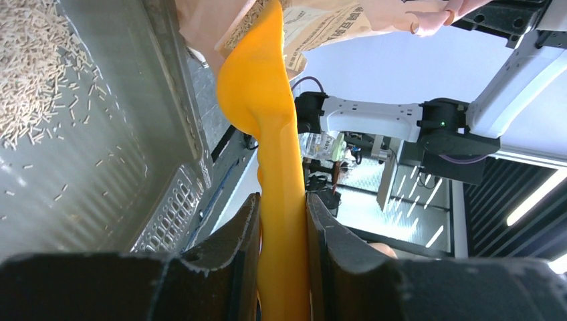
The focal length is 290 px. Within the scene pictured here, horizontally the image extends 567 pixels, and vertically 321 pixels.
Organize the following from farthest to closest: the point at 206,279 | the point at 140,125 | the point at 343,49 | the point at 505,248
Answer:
1. the point at 505,248
2. the point at 343,49
3. the point at 140,125
4. the point at 206,279

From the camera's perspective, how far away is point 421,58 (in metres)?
0.79

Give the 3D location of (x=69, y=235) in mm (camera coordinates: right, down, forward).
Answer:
(-202, 69, 265)

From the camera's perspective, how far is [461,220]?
4.13 meters

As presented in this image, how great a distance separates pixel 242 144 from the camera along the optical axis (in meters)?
0.61

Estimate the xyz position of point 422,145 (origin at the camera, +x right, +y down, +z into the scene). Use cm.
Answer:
(25.7, -3.0, 54.9)

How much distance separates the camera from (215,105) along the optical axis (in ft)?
1.57

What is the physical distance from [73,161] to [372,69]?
79.4cm

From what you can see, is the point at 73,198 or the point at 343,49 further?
the point at 343,49

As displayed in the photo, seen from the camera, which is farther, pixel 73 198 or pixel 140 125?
pixel 140 125

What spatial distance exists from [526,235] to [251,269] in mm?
3930

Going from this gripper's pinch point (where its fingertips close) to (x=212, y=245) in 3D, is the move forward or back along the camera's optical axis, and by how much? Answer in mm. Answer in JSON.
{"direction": "back", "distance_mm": 68}

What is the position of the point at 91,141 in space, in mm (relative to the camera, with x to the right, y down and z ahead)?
(-183, -18, 267)

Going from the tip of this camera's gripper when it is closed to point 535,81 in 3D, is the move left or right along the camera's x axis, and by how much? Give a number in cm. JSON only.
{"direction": "right", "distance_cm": 34.5}

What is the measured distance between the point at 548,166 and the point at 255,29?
106.1cm

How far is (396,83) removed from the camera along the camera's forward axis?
86.4 cm

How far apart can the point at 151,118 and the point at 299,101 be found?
36.9cm

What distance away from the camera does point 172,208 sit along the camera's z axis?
0.29 m

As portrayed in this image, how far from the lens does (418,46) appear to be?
76.7cm

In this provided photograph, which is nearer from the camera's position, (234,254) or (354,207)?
(234,254)

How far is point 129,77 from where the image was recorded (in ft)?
0.87

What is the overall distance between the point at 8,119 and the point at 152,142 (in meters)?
0.13

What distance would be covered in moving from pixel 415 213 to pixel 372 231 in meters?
0.73

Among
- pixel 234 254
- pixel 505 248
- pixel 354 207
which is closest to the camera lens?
pixel 234 254

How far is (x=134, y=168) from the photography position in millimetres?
325

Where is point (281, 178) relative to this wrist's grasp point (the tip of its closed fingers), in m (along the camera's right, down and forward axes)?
(-0.001, -0.011, -0.022)

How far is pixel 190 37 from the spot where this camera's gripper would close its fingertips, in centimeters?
14.7
